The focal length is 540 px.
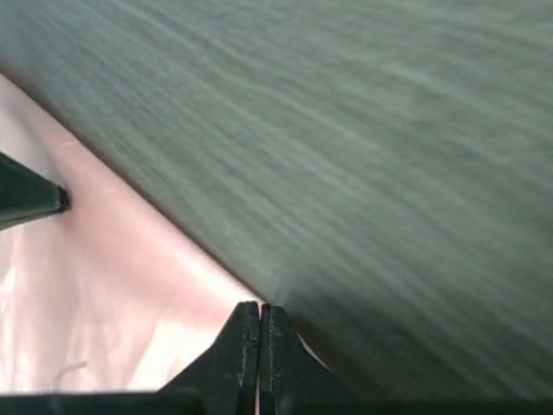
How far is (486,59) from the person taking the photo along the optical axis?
0.335 ft

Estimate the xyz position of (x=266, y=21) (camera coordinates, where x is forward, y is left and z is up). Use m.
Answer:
(0.151, 0.003, 0.050)

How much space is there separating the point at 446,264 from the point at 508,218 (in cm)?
1.6

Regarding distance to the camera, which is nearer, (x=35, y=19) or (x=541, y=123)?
(x=541, y=123)

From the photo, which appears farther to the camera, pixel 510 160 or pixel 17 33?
pixel 17 33

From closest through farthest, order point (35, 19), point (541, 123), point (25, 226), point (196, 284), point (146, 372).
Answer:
point (541, 123) < point (196, 284) < point (146, 372) < point (35, 19) < point (25, 226)

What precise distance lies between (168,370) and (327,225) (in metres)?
0.096

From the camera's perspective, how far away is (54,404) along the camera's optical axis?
0.034 meters

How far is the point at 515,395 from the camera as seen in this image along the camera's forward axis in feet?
0.316

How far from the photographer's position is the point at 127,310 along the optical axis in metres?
0.221

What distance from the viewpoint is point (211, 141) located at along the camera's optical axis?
6.79 inches

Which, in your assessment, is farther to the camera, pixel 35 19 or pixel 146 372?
pixel 35 19

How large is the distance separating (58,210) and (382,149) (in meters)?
0.201

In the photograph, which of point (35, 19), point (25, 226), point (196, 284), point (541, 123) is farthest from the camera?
point (25, 226)

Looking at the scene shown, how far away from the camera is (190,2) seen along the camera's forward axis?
0.182 metres

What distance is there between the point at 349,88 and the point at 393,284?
0.152ft

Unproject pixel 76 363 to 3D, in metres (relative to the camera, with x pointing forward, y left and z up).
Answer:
(0.266, 0.101, -0.079)

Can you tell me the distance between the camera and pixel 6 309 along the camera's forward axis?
0.371 metres

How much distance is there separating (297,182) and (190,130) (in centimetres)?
5.6

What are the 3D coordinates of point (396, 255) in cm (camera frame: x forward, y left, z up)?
(11.7, -2.6, -1.1)

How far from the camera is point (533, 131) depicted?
95mm

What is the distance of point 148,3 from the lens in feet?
0.672

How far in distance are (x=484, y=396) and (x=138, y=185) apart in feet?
0.503
